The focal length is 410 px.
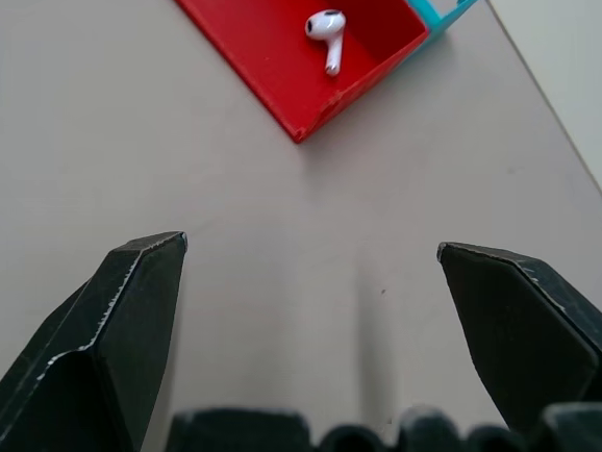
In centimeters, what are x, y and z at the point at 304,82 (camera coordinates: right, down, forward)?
(0.2, -6.2, 17.6)

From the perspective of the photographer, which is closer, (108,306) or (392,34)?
(108,306)

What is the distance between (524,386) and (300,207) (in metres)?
0.103

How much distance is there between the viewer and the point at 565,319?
6.2cm

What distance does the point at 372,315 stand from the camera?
158 mm

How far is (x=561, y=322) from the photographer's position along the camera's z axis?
0.062m

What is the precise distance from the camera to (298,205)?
0.160 m

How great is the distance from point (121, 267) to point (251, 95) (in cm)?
11.5

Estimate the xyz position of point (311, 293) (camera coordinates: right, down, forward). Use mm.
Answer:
(4, 24, 150)

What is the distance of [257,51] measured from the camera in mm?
171

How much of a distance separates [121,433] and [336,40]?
0.173 meters

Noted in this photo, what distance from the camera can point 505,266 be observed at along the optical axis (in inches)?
2.93

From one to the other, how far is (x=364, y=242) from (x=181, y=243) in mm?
87

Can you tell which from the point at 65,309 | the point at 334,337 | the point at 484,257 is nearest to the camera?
the point at 65,309

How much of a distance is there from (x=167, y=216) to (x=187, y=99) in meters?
0.050

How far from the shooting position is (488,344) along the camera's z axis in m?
0.082

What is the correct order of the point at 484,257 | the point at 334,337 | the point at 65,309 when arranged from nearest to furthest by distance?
the point at 65,309 → the point at 484,257 → the point at 334,337

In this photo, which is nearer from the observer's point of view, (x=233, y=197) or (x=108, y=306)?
(x=108, y=306)

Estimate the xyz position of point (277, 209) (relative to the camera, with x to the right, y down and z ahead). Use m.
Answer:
(-0.009, -0.006, 0.156)

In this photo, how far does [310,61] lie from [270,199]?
0.070 meters

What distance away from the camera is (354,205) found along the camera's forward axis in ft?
0.567

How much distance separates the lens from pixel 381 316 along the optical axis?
0.160 m
